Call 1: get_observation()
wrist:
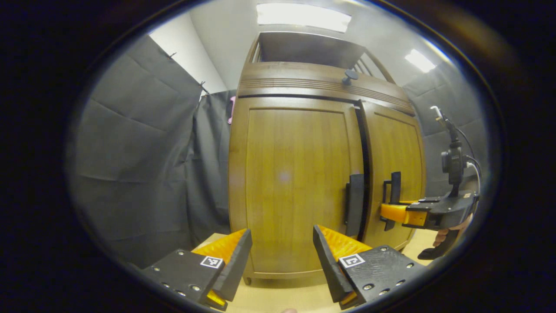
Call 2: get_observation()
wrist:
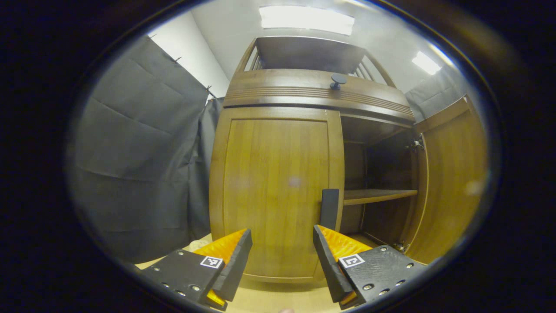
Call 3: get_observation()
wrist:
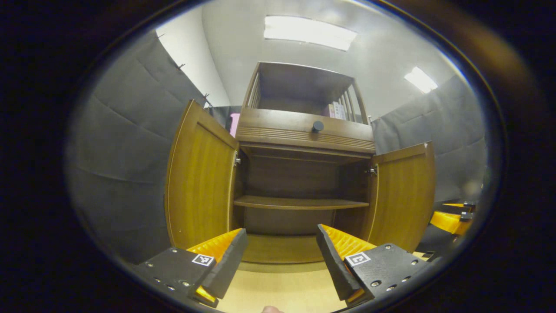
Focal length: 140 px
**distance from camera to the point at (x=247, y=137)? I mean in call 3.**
Approx. 207 millimeters.

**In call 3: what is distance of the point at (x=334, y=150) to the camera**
Approx. 213 millimeters.

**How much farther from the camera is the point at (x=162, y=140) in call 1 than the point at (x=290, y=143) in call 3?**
373 millimeters.

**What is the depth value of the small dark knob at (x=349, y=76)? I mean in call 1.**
Approx. 218 millimeters.

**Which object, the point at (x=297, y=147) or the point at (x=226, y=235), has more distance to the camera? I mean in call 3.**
The point at (x=297, y=147).

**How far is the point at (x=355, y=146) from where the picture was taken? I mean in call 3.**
Approx. 213 millimeters.

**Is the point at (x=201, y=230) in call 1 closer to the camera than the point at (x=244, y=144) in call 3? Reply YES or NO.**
NO.

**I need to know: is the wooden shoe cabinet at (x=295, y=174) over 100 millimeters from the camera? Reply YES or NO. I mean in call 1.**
YES.

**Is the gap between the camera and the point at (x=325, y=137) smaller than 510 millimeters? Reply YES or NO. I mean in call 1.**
YES.

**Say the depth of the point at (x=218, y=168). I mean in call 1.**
Approx. 794 millimeters.

